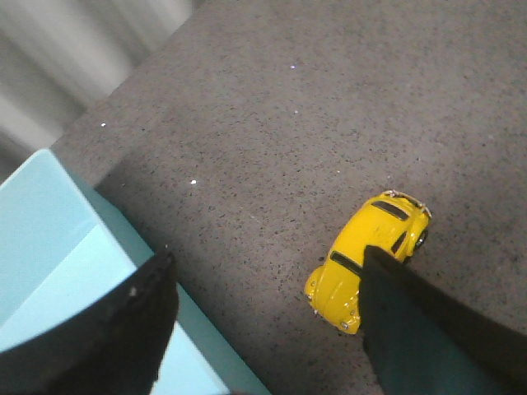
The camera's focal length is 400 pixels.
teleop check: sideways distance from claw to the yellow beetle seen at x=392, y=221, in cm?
Something like 9 centimeters right.
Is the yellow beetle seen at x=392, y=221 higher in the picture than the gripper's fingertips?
Yes.
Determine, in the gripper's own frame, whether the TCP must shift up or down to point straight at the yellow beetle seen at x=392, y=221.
Go down.
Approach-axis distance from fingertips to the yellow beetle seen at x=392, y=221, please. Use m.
0.15 meters from the fingertips.
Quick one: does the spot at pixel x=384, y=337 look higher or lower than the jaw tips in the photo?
The spot at pixel x=384, y=337 is lower in the photo.
